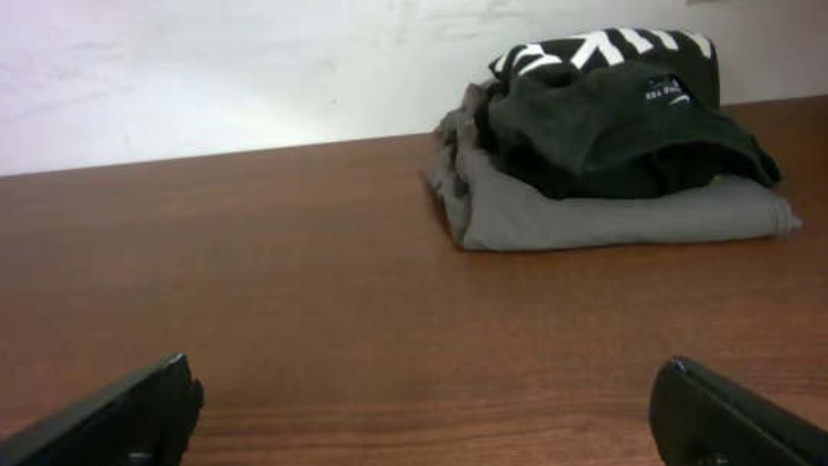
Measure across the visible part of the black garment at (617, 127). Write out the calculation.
True size ≈ 22.1 cm
Edges: (478, 127), (740, 127)
Apparent size = 740 − 478 = 262 px
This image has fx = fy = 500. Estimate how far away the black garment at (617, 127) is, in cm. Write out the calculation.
Depth = focal length × true size / apparent size = 500 × 22.1 / 262 = 42.2 cm
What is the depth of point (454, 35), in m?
0.56
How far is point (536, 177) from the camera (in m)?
0.40
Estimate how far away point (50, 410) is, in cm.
30.2
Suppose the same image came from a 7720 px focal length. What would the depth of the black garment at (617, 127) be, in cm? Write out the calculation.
Depth = focal length × true size / apparent size = 7720 × 22.1 / 262 = 651.2 cm
